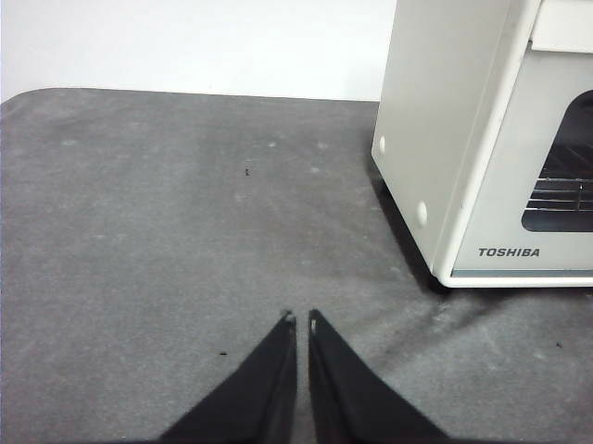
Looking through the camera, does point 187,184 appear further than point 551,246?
Yes

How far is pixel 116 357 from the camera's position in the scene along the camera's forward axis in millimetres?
249

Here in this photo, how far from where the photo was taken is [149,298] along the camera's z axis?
11.42 inches

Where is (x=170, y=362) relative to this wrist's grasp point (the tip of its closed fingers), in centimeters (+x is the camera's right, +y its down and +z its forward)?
(-7.9, 5.2, 12.5)

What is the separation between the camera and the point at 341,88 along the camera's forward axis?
0.70 meters

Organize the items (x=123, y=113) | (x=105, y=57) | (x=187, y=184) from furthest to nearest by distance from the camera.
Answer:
(x=105, y=57)
(x=123, y=113)
(x=187, y=184)

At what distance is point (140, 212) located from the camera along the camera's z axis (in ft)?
1.25

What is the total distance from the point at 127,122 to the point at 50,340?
37.1 centimetres

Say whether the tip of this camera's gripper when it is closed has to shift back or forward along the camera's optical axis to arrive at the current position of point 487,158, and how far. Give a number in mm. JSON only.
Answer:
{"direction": "forward", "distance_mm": 105}

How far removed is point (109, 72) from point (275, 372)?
27.26 inches

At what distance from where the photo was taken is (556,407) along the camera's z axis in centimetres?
23.8

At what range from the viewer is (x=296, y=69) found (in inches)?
26.57

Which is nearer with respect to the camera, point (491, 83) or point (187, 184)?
point (491, 83)

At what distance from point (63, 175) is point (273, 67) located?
0.37 meters

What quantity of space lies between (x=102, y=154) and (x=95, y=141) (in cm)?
4.0

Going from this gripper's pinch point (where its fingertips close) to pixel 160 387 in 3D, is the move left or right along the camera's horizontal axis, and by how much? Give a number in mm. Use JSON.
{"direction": "left", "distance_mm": 80}

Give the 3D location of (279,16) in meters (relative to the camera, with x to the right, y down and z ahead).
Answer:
(-0.036, -0.308, 0.630)

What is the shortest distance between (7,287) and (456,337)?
30.6 cm

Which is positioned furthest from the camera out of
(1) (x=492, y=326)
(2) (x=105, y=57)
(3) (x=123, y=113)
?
(2) (x=105, y=57)

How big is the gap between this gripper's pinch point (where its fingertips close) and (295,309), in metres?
0.17

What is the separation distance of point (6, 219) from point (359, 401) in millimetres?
386

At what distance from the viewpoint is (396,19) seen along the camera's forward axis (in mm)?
363

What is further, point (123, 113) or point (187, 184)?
point (123, 113)

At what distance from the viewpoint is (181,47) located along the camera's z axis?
2.110 ft

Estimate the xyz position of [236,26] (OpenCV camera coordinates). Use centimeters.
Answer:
(-10.0, -29.4, 63.3)

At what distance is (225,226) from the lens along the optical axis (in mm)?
369

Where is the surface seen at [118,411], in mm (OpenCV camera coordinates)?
(-97, 99, 221)
